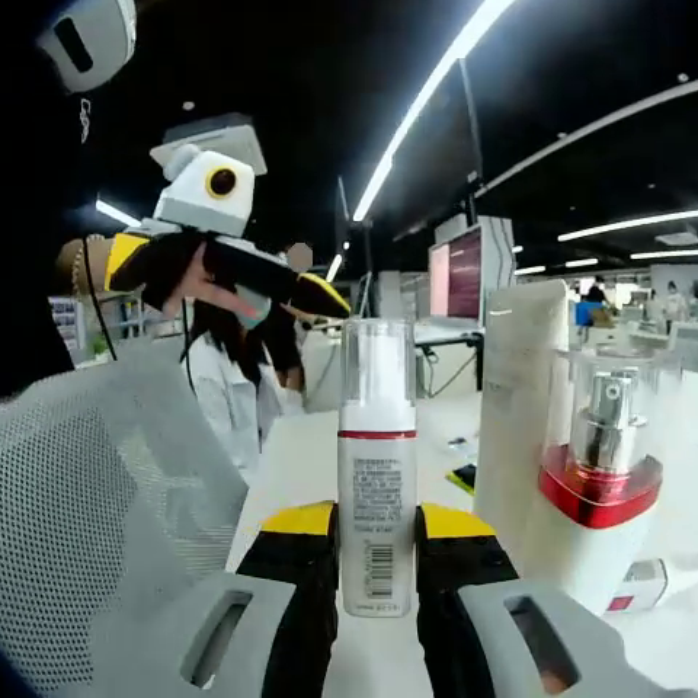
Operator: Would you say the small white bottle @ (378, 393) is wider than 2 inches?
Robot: No.
